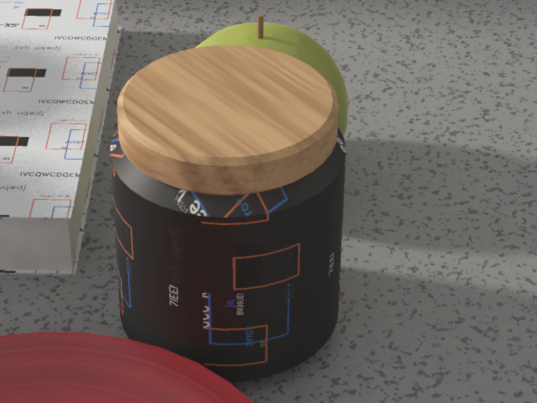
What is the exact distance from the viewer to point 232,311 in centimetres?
52.3

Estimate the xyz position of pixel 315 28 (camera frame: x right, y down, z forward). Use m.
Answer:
(0.023, -0.085, 0.756)

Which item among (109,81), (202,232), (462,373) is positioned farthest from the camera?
(109,81)

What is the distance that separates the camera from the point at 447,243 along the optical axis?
61.7cm

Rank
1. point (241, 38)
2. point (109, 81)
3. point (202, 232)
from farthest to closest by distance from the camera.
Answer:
1. point (109, 81)
2. point (241, 38)
3. point (202, 232)

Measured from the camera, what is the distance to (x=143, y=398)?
0.53 meters

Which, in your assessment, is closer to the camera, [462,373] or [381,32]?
[462,373]

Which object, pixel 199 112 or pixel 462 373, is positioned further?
pixel 462 373

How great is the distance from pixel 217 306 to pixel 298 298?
0.095 ft

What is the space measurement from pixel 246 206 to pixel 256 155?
0.02 metres

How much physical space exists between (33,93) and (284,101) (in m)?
0.17

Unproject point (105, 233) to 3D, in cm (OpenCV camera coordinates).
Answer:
(-6.6, 1.3, 62.0)

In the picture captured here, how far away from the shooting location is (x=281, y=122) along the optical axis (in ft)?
1.67

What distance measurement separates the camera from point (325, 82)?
52.9 cm

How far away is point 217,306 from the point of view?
52.1 centimetres

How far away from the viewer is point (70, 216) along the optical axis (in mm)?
582

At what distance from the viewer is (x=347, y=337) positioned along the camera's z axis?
0.57 metres

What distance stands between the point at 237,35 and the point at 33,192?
0.339ft

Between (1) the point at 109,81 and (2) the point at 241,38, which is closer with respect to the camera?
(2) the point at 241,38

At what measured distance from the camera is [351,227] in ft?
2.05

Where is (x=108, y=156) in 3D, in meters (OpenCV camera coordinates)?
(-0.069, -0.019, 0.665)

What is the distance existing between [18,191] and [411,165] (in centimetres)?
17.2

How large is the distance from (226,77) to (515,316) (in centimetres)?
14.7
